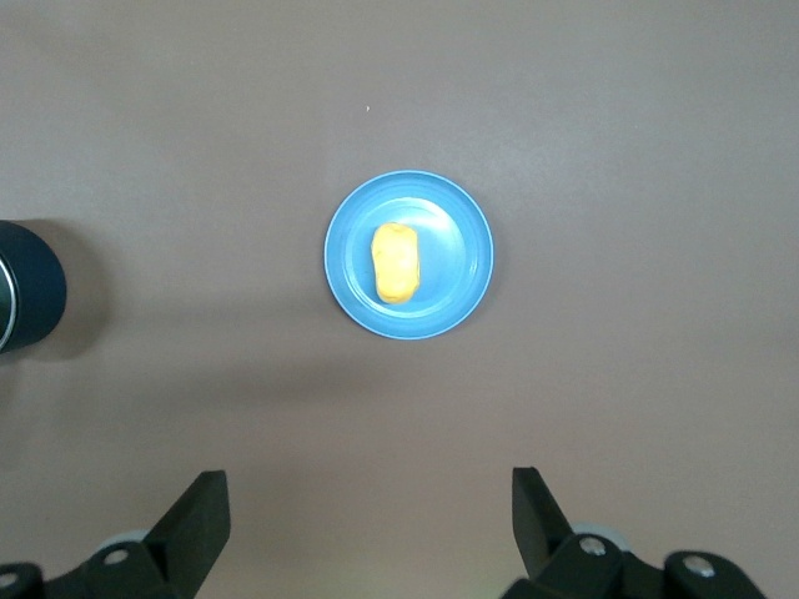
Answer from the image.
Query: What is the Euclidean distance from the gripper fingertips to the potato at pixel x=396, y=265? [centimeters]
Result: 38.6
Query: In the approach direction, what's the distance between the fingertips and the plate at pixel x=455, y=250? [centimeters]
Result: 42.6
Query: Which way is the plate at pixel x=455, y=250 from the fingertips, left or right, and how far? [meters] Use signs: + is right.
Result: +0.078
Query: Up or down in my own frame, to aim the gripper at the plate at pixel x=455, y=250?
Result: up
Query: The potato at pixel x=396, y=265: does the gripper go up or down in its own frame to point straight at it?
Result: up
